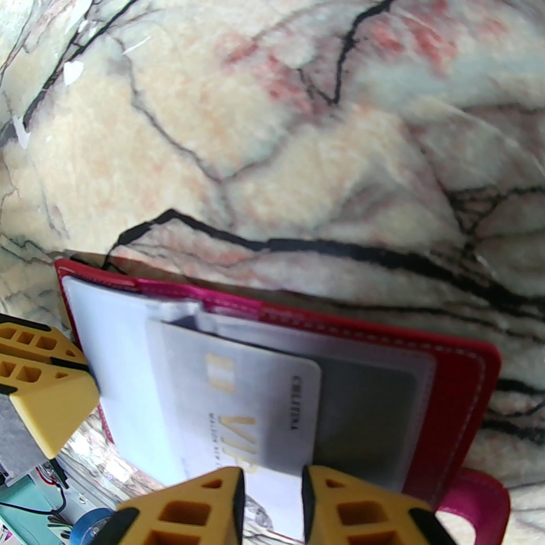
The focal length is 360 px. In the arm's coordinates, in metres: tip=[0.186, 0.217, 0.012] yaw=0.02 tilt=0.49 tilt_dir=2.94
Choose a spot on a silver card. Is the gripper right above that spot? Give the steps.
Silver card: at (246, 394)
Going straight down, the gripper lands at: (286, 449)
Gap right in the picture ≈ -0.013 m
Gap up in the picture ≈ 0.016 m
Picture right, in the arm's axes = (cos(yaw), sin(yaw)) = (cos(0.02), sin(0.02)) = (1.000, 0.020)
Picture up, in the arm's axes = (-sin(yaw), cos(yaw)) = (-0.020, 1.000)
Move = gap right × picture right + gap up × picture up = -0.013 × (1.000, 0.020) + 0.016 × (-0.020, 1.000) = (-0.013, 0.016) m
Target = tip + move = (0.186, 0.217) + (-0.013, 0.016) = (0.173, 0.233) m
Distance to move = √((-0.013)² + 0.016²) = 0.021 m
Lined up (within 0.02 m)? 0.021 ≥ 0.02, so no
